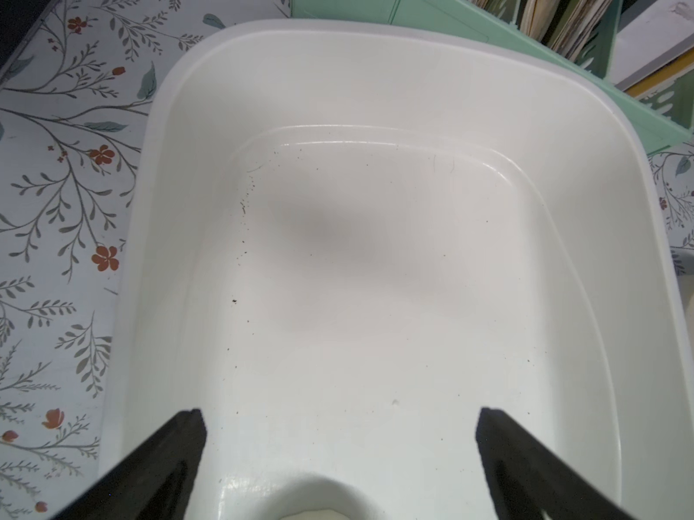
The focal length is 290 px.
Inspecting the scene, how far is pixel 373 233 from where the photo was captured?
0.26m

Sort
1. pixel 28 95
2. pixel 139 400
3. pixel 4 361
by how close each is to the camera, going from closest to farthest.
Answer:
pixel 139 400 → pixel 4 361 → pixel 28 95

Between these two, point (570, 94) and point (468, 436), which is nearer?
point (570, 94)

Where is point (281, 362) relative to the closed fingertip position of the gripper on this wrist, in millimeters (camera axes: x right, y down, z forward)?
(-48, 25, 130)

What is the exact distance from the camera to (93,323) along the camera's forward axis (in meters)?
0.20

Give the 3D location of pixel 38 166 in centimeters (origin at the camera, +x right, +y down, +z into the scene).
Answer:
(-23.2, -6.6, 21.0)

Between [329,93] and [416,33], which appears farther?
[329,93]

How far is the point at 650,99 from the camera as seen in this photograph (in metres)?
0.27

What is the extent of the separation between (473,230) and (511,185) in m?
0.06

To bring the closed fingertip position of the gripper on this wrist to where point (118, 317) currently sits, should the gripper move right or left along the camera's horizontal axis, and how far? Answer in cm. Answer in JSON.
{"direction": "left", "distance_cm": 10.1}

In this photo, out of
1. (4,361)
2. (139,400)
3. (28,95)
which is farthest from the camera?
(28,95)

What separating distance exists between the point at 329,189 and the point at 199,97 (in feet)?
0.38

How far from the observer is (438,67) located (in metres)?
0.20

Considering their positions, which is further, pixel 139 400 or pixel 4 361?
pixel 4 361

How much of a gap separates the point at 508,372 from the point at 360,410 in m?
0.14

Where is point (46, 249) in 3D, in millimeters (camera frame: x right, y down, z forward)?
(-218, -7, 204)

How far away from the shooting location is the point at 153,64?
9.46 inches

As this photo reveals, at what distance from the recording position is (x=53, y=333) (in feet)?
0.65

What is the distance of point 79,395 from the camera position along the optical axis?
19.6 cm

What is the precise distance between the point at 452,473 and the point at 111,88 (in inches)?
15.90

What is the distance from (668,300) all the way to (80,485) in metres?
0.41

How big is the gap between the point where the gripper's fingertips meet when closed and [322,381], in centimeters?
14.1

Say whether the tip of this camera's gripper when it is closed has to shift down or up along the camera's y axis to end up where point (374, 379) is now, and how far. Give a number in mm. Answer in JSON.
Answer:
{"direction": "down", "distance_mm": 41}

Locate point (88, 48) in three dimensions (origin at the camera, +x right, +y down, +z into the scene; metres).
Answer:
(-0.211, -0.162, 0.230)

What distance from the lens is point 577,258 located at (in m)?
0.25

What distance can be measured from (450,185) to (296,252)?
15.8 centimetres

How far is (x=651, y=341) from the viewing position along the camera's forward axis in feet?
0.68
